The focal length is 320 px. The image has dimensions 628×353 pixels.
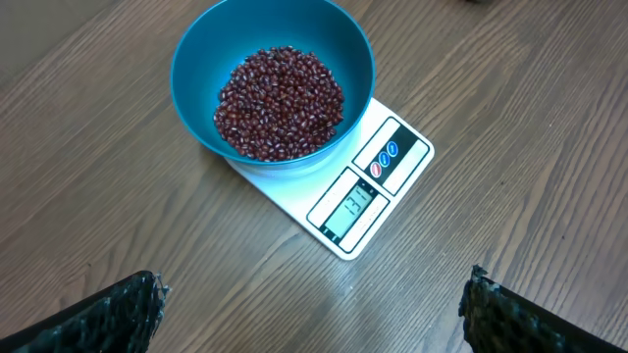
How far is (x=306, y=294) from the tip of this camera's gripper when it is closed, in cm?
22.4

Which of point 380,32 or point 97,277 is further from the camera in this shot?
point 380,32

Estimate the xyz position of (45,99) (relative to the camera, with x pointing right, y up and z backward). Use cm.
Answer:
(-31.6, 9.2, -36.8)

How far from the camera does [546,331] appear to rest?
0.212 ft

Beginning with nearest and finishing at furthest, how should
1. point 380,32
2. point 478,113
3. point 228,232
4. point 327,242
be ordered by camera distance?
point 327,242 → point 228,232 → point 478,113 → point 380,32

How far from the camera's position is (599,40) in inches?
15.21

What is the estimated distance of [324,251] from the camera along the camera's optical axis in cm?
31.6

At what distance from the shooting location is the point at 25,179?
0.340m

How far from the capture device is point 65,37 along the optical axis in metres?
0.393

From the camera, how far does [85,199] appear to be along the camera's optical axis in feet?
1.092

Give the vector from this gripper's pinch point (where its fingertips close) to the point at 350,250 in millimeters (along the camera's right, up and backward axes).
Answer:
(34, -35, -206)

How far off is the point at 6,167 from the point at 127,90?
15.0 cm

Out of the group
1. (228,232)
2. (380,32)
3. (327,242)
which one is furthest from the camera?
(380,32)

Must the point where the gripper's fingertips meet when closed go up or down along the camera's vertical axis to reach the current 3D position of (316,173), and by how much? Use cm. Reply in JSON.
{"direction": "up", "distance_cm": 3.8}

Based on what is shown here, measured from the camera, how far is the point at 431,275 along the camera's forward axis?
309mm

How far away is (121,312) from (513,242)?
13.61 inches

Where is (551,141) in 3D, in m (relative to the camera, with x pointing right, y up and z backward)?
(0.261, 0.040, -0.349)

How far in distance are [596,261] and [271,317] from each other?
1.061 feet

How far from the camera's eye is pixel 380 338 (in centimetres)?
29.3

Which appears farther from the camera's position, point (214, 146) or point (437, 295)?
point (437, 295)

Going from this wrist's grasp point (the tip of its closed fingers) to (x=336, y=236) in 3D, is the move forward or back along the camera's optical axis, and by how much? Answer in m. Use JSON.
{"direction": "forward", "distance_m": 0.208}

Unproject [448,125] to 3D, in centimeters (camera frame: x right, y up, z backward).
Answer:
(14.9, 5.9, -35.5)

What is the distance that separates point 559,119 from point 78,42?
1.904 ft

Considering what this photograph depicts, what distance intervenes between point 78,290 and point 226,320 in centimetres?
14.9

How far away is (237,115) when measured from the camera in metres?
0.303

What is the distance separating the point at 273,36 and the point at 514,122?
281 millimetres
